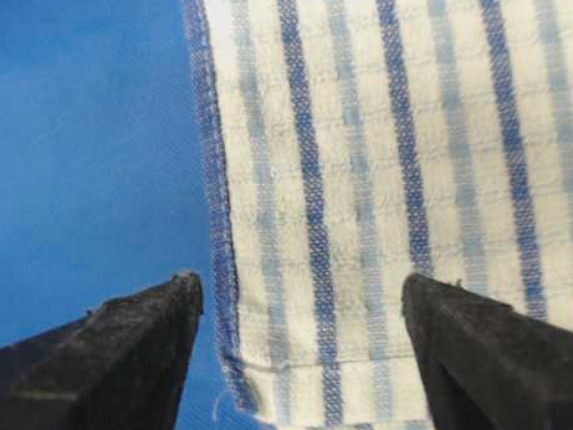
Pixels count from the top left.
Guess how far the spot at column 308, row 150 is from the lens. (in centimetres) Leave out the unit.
21.4

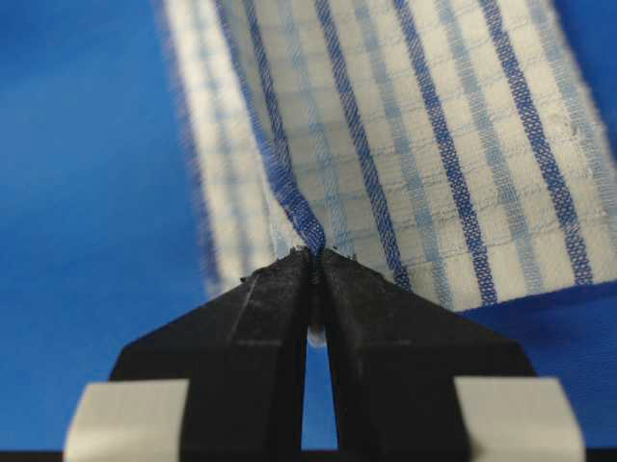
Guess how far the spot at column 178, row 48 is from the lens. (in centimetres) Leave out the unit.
22.7

